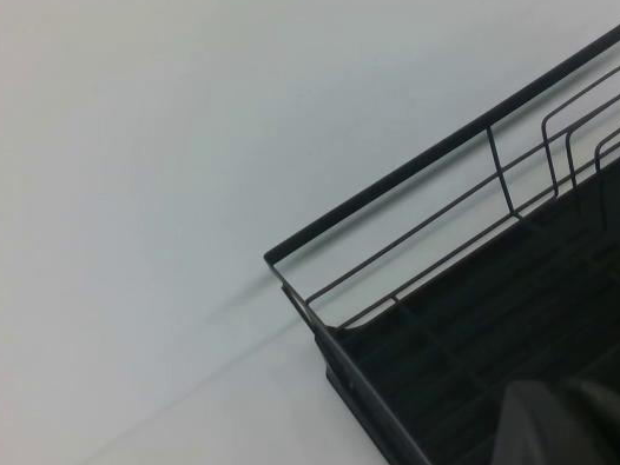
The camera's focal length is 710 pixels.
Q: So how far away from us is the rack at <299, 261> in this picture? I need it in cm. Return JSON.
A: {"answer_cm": 54.3}
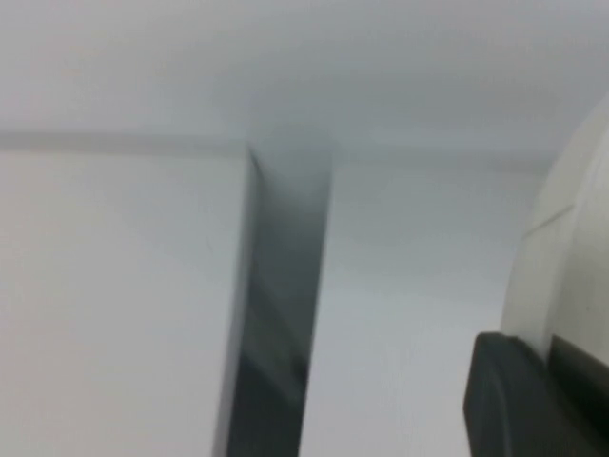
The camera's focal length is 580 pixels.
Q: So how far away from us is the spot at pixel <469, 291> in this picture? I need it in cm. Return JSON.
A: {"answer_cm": 49.4}
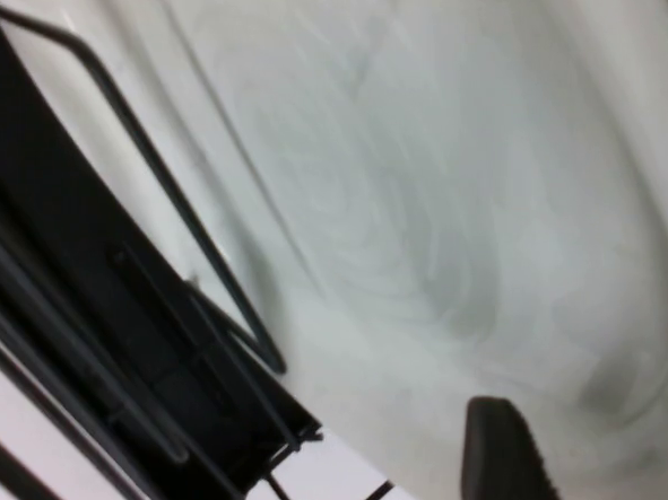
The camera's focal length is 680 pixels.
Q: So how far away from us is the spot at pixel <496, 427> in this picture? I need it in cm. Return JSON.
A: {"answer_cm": 10.1}
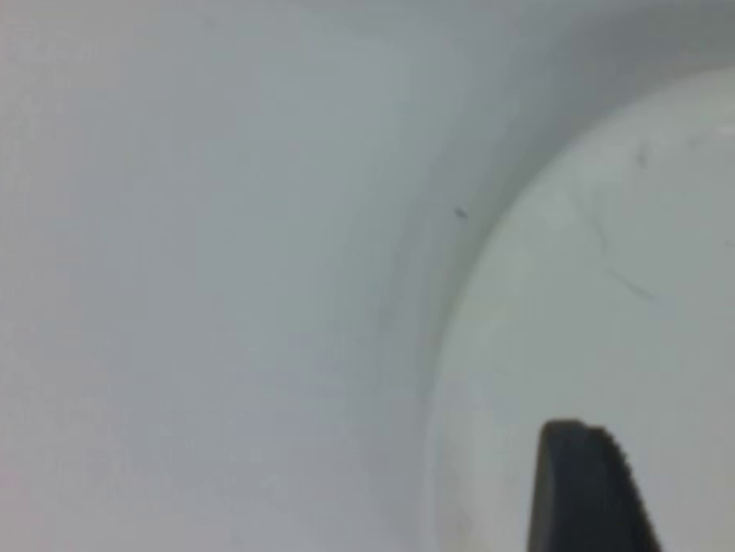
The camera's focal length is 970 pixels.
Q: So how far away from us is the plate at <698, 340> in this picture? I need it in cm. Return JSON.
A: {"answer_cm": 28.5}
